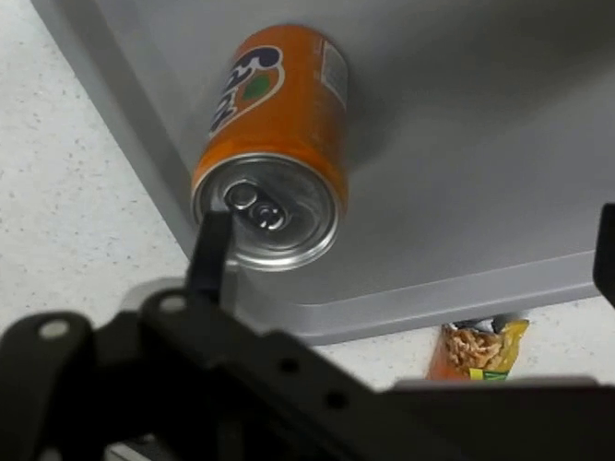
**I'd like to know the width of the orange cylindrical metal Fanta can at pixel column 279, row 134. Give it in centimetres. Reply in plain English.**
5.3 centimeters or so.

